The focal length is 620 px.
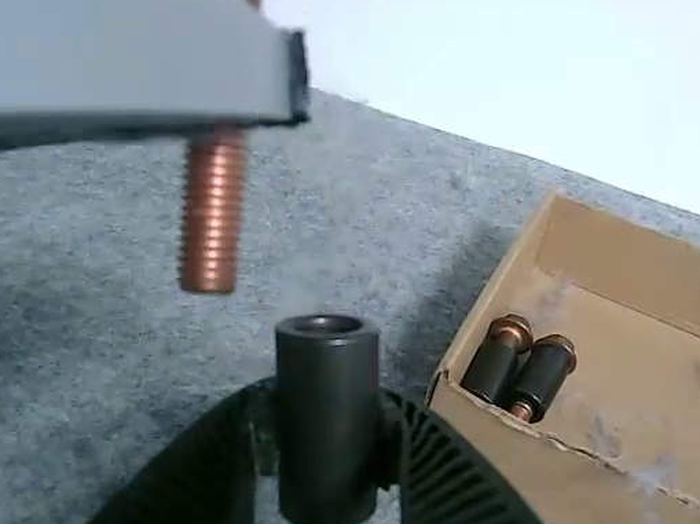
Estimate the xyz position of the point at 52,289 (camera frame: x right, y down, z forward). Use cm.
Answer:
(-13.2, 1.2, 28.0)

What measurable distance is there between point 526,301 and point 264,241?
145 mm

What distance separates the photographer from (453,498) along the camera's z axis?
0.304 ft

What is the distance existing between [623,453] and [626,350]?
69mm

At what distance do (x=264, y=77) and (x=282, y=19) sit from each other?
1.531 ft

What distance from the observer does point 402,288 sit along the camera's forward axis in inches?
12.85

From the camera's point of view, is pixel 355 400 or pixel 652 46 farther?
pixel 652 46

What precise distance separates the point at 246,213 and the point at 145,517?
0.282 meters

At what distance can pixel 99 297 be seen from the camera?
0.281 metres

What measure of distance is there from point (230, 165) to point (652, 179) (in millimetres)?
445

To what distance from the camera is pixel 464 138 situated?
0.493 m

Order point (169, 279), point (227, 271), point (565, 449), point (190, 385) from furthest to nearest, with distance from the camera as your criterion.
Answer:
point (169, 279)
point (190, 385)
point (565, 449)
point (227, 271)

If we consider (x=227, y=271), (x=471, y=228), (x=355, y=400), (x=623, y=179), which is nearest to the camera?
(x=227, y=271)

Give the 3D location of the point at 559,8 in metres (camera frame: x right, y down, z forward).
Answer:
(0.141, -0.171, 0.422)

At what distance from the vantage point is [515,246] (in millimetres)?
278

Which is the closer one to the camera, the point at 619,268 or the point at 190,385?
the point at 190,385

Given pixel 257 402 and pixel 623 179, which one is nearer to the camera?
pixel 257 402

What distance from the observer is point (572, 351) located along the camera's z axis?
0.922ft

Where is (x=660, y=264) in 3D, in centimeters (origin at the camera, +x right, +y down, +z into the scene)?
(16.3, 0.1, 32.2)

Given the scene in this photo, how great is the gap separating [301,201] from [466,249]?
10.4 centimetres

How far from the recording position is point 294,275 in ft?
1.048

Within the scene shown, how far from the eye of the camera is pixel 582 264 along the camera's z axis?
0.342 meters

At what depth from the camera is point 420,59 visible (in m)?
0.479
